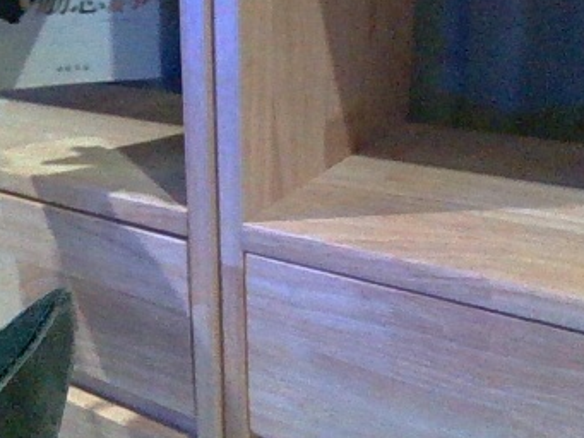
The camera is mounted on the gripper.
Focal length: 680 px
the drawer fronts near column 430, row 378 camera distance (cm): 38.9
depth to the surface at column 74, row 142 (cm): 58.0
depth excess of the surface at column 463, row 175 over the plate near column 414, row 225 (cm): No plate in this image
